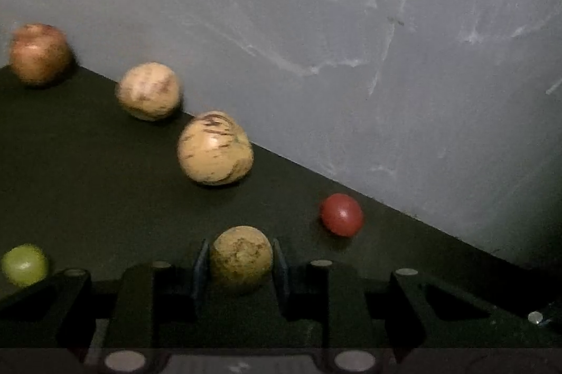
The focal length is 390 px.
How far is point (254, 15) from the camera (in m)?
0.267
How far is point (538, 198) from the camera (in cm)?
23.4
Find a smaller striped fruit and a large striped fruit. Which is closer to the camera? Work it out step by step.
Smaller striped fruit: pixel (148, 90), depth ≈ 30.3 cm
Large striped fruit: pixel (215, 147), depth ≈ 26.4 cm
Comparison: 26.4 < 30.3
Answer: large striped fruit
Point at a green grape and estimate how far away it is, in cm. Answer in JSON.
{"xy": [25, 265], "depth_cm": 20.3}
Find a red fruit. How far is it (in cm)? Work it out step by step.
Location: (340, 214)
Edges: (319, 215), (364, 215)
Span in the image = 364 - 319 = 45 px
Actual span ≈ 3.2 cm
Distance from the camera = focal length * actual span / span in the image = 390 * 3.2 / 45 = 27.7 cm
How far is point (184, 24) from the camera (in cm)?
29.9
